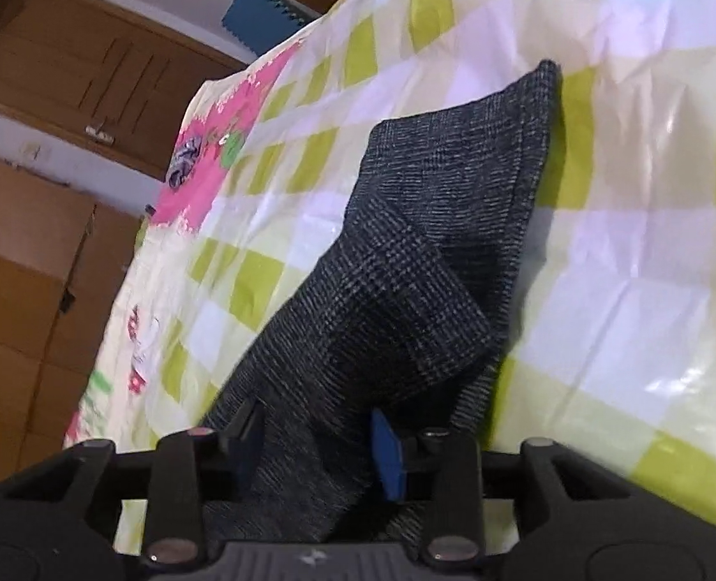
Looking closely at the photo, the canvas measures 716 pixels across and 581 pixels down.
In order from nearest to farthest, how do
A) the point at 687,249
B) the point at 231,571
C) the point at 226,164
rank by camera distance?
1. the point at 231,571
2. the point at 687,249
3. the point at 226,164

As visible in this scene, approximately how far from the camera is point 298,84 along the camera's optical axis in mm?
517

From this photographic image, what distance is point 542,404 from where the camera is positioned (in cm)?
13.1

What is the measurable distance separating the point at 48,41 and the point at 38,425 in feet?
7.426

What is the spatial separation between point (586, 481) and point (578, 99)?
13.7cm

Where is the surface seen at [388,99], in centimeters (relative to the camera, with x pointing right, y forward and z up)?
(2.2, 29.8, 12.6)

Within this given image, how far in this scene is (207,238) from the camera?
0.586 metres

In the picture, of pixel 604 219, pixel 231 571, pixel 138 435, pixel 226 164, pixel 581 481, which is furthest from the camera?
pixel 226 164

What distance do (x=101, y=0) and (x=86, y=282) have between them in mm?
1832

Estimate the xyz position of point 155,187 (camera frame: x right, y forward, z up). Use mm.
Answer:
(-1199, 2621, 623)

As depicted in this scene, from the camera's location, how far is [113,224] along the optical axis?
6.890ft

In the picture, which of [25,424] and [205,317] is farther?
[25,424]

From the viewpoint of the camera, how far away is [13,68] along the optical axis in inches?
81.40

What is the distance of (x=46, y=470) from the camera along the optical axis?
2.60 inches

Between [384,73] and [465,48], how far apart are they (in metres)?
0.097

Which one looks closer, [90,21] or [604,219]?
[604,219]

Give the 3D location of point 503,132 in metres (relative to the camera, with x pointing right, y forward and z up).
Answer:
(0.062, 0.185, 0.066)

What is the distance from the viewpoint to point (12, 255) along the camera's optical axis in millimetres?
1838

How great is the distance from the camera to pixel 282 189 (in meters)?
0.402

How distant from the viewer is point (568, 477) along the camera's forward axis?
0.081 meters

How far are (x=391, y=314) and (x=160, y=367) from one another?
17.81 inches

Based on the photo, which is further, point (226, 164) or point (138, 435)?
point (226, 164)

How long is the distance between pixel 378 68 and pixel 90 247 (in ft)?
7.089
